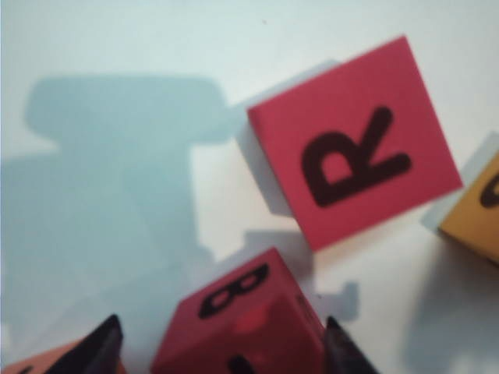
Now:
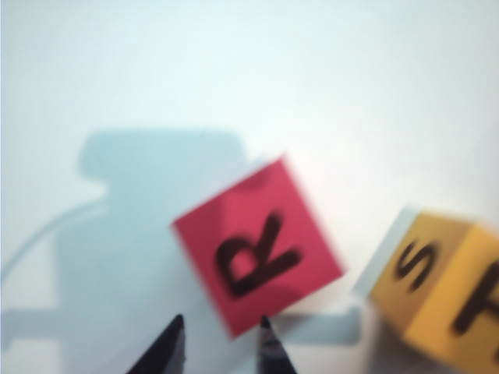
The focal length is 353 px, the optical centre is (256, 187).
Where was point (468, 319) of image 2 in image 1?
out of view
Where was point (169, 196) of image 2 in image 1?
[212, 99]
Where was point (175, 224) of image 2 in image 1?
[251, 111]
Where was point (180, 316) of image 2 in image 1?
on the gripper
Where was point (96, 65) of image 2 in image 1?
out of view
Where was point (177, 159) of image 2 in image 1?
[225, 52]
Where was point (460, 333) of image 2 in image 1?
out of view
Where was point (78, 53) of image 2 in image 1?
out of view
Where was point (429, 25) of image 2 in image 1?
out of view
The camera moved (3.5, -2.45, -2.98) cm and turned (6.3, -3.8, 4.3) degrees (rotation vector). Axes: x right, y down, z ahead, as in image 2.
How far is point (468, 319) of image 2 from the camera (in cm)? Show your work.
Match in image 1: out of view, so can't triangulate
Estimated depth ≈ 13.3 cm
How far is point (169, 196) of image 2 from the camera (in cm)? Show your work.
Match in image 1: (212, 99)
Lens distortion: small
Corrected for the turn = (212, 99) rotated by (-6.3, 3.8, -4.3) degrees = (231, 142)
Parallax in x = 231 − 169 = 62 px
Pixels from centre = 231 − 256 = -25 px
Depth = (focal length × move right − pixels from centre × move ahead) ÷ parallax = (353 × 3.5 − (-25) × (-2.98)) ÷ 62 = (1235.5 − 74.5) ÷ 62 = 1161 ÷ 62 = 18.7 cm
